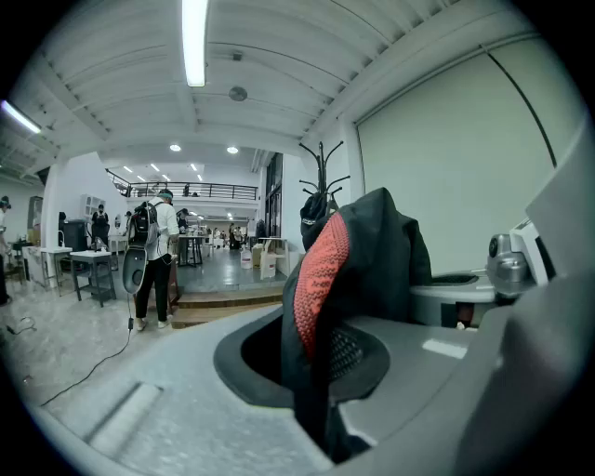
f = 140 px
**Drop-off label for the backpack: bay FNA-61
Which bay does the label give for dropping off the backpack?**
The label says the backpack goes to bay FNA-61.

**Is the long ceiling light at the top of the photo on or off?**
On

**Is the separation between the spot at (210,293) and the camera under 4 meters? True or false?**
true

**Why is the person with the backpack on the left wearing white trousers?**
The trousers are black, not white.

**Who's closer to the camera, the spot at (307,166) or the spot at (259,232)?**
spot at (307,166)

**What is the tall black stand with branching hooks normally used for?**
It is normally used for hanging up coats, hats and bags.

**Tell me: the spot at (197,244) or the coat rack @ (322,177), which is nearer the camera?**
coat rack @ (322,177)

